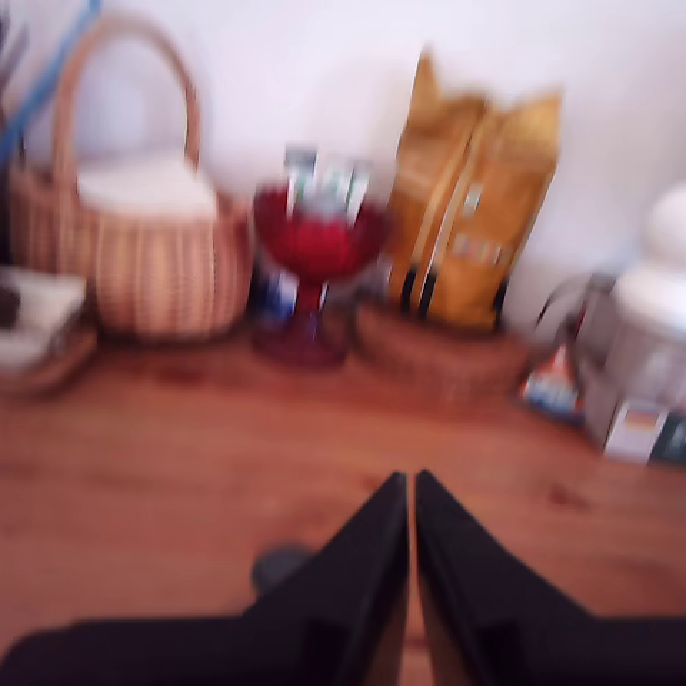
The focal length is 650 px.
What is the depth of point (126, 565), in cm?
34.0
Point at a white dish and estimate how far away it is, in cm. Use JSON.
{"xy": [50, 299], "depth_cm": 48.9}
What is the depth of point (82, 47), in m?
0.511
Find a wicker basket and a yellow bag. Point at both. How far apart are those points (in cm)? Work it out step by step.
Wicker basket: pixel (167, 279), depth ≈ 52.8 cm
Yellow bag: pixel (475, 163), depth ≈ 59.1 cm
Gap in the image plane ≈ 28.2 cm
Depth gap = 59.1 − 52.8 = 6.3 cm
Total distance = √(gap in the image plane² + depth gap²) = √(28.2² + 6.3²) = 28.9 cm
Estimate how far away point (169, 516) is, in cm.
37.9
